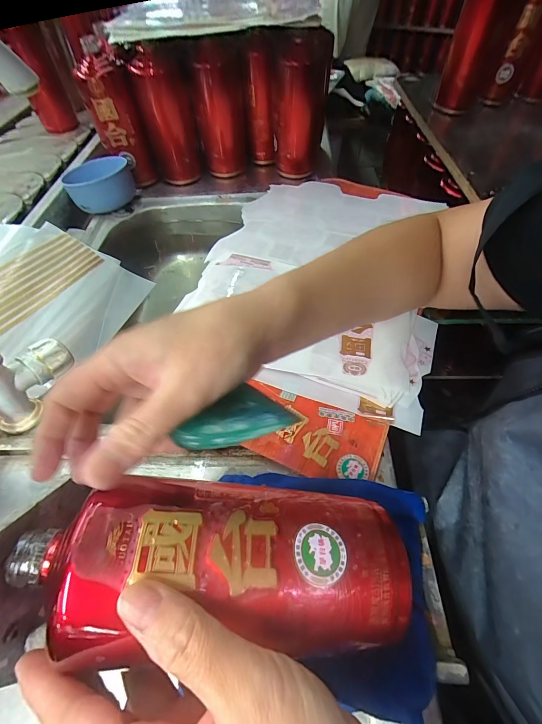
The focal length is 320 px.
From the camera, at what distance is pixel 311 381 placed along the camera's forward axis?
1.083 feet

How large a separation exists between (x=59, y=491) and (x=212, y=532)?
0.351 ft

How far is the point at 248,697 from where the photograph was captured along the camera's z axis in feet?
0.36

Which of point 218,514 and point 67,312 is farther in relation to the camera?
point 67,312

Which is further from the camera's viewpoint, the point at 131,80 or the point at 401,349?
the point at 131,80

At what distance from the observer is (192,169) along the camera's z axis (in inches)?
22.15

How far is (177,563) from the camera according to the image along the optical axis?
0.14m

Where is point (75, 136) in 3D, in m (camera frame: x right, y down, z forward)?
(-0.364, -0.419, 0.595)

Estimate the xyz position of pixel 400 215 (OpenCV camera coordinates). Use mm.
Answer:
(206, -233, 510)

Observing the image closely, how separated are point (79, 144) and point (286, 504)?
72.7cm

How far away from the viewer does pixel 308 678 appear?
0.398 ft

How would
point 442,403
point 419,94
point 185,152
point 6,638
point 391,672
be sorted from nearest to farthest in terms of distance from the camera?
point 6,638, point 391,672, point 185,152, point 419,94, point 442,403

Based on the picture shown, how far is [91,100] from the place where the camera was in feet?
1.50

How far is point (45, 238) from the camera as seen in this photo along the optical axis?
44.6cm

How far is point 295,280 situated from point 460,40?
2.798 ft

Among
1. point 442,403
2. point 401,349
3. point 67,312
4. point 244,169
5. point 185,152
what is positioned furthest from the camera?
point 442,403

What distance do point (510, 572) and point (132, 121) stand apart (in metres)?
0.66

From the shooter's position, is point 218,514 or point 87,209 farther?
point 87,209

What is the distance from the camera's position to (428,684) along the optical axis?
0.18m

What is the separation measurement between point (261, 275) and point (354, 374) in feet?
0.61

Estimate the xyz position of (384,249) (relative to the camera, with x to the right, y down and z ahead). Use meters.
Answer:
(0.094, -0.092, 0.264)

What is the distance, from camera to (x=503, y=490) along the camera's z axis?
206 millimetres

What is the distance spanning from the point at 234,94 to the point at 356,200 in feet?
0.82
